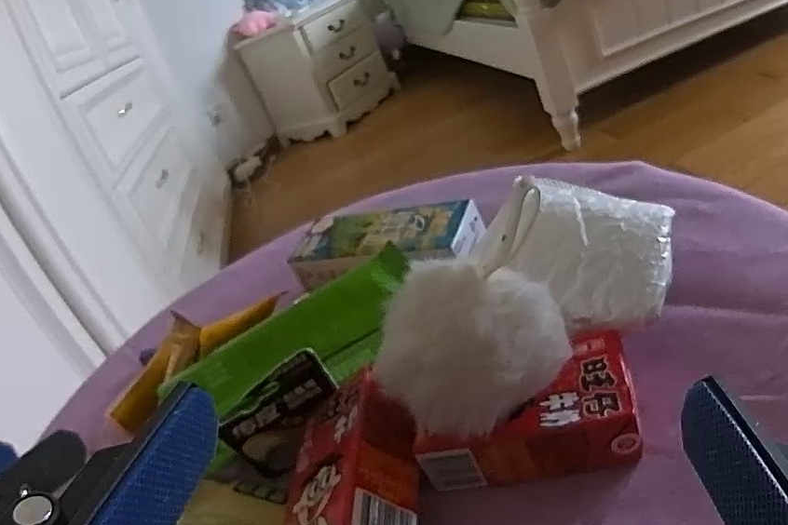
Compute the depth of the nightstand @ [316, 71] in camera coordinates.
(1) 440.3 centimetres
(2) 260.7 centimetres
(2) 260.7 centimetres
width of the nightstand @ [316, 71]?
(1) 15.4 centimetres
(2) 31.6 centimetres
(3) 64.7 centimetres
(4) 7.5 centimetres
(3) 64.7 centimetres
